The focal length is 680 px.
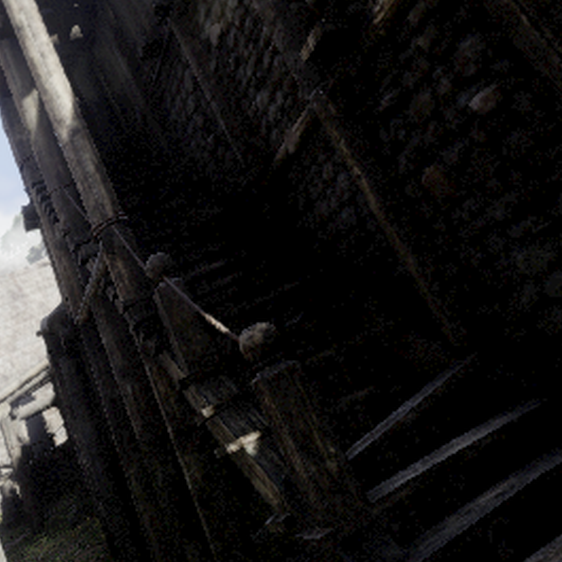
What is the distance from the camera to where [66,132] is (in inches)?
330

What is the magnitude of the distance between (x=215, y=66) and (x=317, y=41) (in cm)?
344

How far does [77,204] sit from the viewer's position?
10.5 m

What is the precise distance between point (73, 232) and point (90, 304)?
113 centimetres

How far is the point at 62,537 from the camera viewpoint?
78.9 ft

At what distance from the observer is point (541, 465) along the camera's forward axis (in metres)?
5.18

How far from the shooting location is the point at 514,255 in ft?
18.3

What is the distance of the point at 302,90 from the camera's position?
6.81 meters

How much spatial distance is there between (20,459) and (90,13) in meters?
18.0

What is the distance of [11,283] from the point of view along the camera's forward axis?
37.4 meters

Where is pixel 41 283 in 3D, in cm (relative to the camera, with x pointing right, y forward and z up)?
(-1360, 3799, 16)

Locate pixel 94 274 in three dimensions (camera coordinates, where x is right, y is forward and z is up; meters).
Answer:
(-2.59, 9.30, 0.16)

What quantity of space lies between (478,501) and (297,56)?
4122 mm

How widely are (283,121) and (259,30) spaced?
1.10 m

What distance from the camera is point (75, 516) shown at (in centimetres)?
2511

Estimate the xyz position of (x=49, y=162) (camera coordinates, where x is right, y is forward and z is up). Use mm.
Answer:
(-3770, 10542, 1963)

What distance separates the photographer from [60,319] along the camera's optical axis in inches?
598
